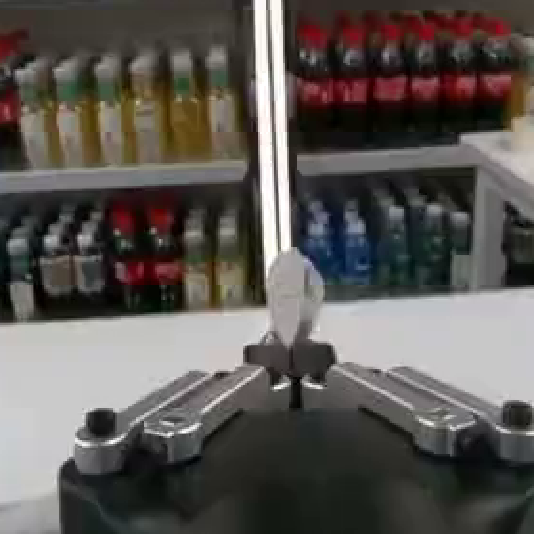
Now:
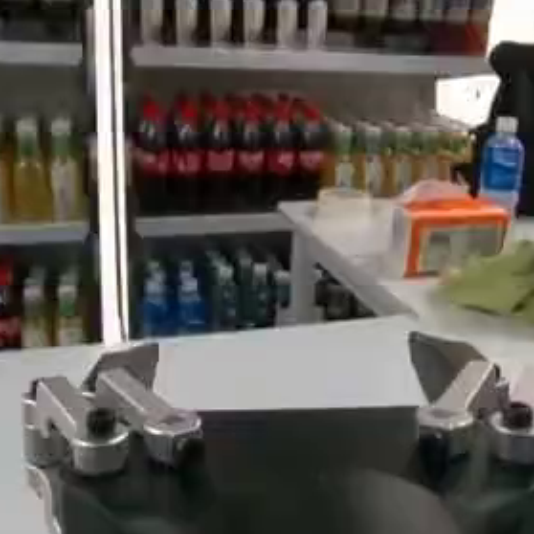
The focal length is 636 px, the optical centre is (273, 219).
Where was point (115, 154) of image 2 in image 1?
[275, 85]
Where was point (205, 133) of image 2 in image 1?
[372, 57]
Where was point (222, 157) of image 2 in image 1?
[392, 85]
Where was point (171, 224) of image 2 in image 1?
[338, 161]
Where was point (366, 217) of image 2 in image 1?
out of view
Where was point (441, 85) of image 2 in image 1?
out of view
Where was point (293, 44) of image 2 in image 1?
out of view
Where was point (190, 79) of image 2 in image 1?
out of view
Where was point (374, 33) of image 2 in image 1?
out of view
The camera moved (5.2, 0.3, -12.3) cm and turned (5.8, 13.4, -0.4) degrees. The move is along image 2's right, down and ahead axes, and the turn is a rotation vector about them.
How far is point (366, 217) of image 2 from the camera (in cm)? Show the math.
Match in image 1: out of view, so can't triangulate
Estimated depth ~ 117.1 cm
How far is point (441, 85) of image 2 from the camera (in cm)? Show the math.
Match in image 1: out of view, so can't triangulate
Estimated depth ~ 183.9 cm
